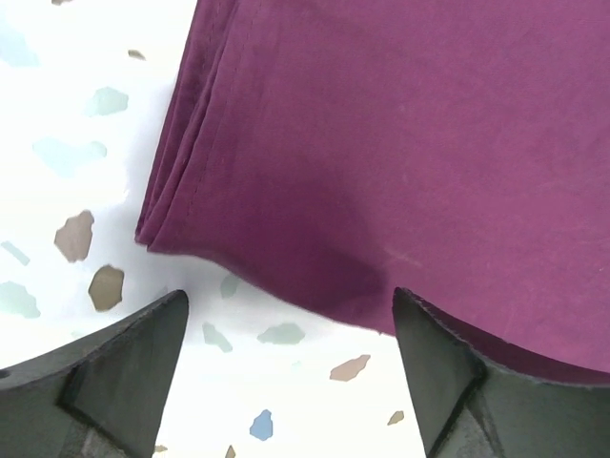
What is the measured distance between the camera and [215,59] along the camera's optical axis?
121 millimetres

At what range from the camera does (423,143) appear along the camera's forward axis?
14.6 cm

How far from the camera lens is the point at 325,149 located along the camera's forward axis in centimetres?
13.9

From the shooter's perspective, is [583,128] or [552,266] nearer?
[583,128]

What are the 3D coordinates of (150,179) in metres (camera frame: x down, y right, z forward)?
(-0.018, -0.057, 0.131)

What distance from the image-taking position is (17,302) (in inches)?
5.40

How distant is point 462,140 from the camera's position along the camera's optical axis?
0.149 meters

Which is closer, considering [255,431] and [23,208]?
[23,208]

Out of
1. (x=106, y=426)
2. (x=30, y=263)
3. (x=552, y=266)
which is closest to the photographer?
(x=106, y=426)

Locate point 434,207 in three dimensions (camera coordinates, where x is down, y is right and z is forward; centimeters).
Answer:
(-1.0, 5.2, 15.7)

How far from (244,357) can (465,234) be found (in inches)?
4.46

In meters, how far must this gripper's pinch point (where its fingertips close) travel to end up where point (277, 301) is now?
0.014

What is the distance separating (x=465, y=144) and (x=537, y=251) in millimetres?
70

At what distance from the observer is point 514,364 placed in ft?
0.242

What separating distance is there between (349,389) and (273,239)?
92mm

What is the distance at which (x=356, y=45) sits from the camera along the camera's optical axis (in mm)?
128

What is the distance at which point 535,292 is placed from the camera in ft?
0.615

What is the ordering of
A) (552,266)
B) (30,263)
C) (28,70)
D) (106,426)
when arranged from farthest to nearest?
(552,266)
(30,263)
(28,70)
(106,426)

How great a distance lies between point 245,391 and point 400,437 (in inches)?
3.85

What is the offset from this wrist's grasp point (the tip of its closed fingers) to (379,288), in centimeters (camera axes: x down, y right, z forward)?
(0.1, 3.9, 1.9)

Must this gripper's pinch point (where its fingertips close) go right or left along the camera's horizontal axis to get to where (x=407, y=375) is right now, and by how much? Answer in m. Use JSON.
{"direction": "right", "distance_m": 0.042}

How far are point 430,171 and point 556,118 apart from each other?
59 mm

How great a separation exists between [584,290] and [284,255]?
6.40 inches

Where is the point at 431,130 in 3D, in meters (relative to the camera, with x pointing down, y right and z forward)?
(-0.040, 0.047, 0.145)

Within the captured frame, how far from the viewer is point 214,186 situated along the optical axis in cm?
13.6

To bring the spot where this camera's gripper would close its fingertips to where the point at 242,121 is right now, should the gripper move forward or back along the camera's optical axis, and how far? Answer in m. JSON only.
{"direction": "back", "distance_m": 0.019}

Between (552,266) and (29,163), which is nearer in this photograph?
(29,163)
